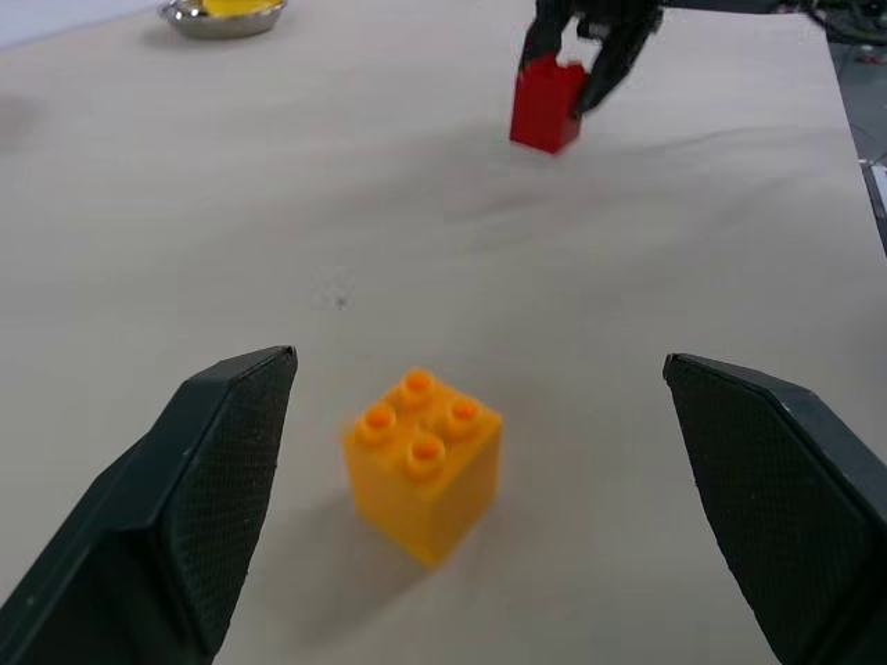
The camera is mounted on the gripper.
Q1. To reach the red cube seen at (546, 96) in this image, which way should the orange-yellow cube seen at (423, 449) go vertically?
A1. up

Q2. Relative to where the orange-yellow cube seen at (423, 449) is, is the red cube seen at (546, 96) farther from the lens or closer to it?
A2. farther

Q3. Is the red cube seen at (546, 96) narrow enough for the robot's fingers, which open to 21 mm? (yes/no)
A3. no

